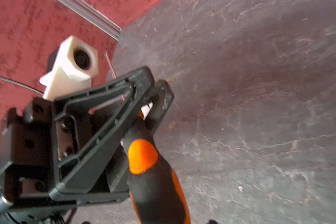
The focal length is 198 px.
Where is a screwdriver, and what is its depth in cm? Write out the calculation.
Position in the image: (157, 192)
Edges: (131, 196), (178, 180)
Size in pixels = √((178 - 131)² + (196 - 180)²) = 50 px
Actual size ≈ 2.5 cm
Depth = focal length · actual size / size in pixels = 198 · 2.5 / 50 = 9.9 cm
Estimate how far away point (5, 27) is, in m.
0.60
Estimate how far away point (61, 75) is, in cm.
18.3
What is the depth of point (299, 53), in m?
0.24
